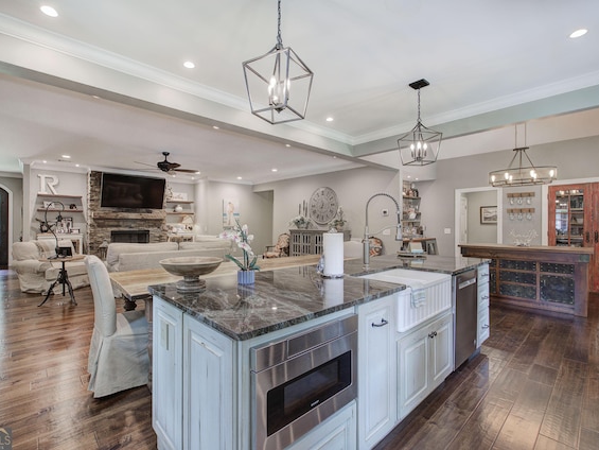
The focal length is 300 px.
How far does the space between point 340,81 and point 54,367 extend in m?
3.84

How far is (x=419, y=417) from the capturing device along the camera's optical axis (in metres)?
2.10

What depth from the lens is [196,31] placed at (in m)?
2.26

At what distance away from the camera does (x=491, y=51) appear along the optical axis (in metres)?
2.69

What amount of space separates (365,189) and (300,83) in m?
4.09

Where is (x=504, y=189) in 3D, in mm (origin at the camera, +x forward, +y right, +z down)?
(7006, 4596, -803)

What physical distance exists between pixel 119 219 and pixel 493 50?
8248mm

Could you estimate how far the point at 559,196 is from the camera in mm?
6365

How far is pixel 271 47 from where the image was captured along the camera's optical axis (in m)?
2.53

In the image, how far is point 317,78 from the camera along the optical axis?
3035 millimetres

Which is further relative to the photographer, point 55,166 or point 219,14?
point 55,166

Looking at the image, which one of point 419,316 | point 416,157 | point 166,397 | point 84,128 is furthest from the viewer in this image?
point 84,128

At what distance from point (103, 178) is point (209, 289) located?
7.14 meters

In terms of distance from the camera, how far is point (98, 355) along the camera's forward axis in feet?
7.04

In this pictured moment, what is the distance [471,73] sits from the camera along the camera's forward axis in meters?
3.05

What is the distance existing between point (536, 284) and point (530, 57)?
3.41 meters

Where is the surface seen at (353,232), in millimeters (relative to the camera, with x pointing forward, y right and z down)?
(7031, 1237, 184)

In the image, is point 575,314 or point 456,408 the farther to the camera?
point 575,314

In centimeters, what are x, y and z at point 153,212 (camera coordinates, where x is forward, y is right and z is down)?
(819, -413, -34)

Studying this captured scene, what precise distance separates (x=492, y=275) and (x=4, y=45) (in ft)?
21.2

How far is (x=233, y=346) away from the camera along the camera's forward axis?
3.59 ft

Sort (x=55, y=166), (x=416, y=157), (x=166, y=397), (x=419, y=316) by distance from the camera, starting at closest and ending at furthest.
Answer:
(x=166, y=397)
(x=419, y=316)
(x=416, y=157)
(x=55, y=166)
